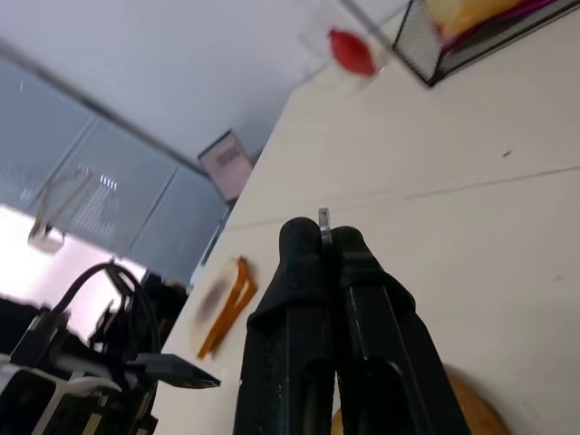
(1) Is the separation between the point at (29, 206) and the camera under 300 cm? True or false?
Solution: True.
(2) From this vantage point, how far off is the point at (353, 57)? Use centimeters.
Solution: It's 51.8 cm away.
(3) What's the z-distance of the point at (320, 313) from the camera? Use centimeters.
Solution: I'd say 6.3 cm.
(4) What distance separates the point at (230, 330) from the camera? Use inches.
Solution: About 19.7 in.
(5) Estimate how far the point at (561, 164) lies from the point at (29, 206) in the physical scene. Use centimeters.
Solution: Approximately 153.1 cm.
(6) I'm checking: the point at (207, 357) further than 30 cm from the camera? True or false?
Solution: True.
